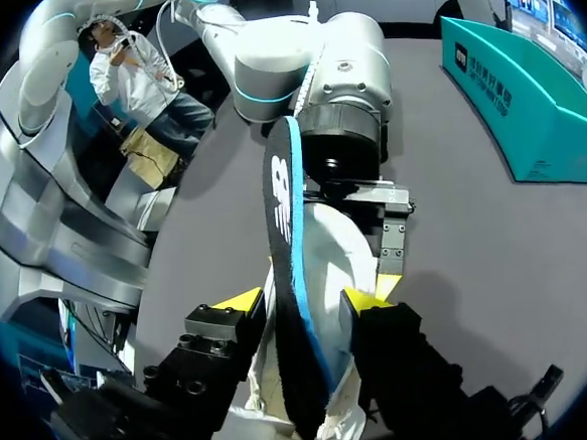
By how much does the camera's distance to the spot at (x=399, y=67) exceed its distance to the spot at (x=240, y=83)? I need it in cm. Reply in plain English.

Just about 11.3 cm.

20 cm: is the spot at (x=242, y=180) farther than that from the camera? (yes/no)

yes

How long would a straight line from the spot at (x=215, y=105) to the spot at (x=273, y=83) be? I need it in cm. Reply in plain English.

About 277.4 cm, straight-line.

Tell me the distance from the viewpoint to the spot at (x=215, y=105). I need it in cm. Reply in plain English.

243.3 cm or so.

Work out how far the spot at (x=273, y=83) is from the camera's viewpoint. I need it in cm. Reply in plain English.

Somewhere near 23.6 cm.

